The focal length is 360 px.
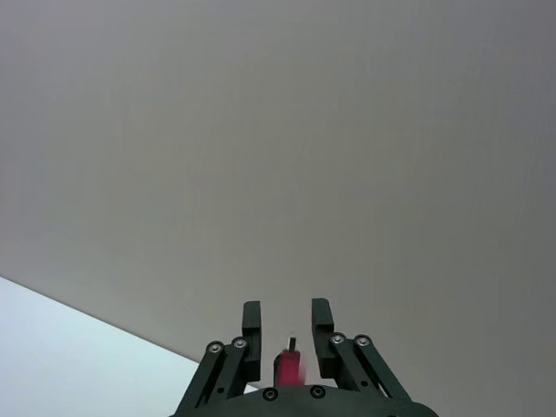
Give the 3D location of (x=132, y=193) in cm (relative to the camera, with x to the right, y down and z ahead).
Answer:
(-16.4, -1.6, 40.3)

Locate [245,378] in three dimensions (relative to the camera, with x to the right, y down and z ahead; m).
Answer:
(-0.012, 0.064, 0.136)

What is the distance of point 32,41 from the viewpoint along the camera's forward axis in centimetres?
41.4

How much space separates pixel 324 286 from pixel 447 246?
10.8 cm

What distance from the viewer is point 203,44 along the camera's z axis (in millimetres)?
309

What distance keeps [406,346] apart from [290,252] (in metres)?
0.122

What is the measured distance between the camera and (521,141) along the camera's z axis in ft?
0.715

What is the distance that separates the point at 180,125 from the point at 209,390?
274 millimetres

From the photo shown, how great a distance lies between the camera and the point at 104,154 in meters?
0.407

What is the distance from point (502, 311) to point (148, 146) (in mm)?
345

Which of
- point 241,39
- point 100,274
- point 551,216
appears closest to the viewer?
point 551,216

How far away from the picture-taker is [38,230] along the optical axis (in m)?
0.517

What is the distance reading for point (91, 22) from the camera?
0.363 meters

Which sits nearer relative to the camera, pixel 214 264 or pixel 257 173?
pixel 257 173

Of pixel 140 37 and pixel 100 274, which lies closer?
pixel 140 37

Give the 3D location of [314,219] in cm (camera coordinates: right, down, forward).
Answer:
(3.1, 0.9, 30.2)

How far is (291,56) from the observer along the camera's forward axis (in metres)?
0.275

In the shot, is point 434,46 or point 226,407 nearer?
point 226,407

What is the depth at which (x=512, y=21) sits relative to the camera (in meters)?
0.204

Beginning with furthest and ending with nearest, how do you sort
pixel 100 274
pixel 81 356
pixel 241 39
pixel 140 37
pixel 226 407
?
pixel 100 274 > pixel 81 356 > pixel 140 37 > pixel 241 39 > pixel 226 407

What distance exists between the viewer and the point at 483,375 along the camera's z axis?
10.53 inches

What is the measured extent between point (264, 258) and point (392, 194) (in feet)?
0.439

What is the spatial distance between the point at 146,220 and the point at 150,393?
18.1 cm
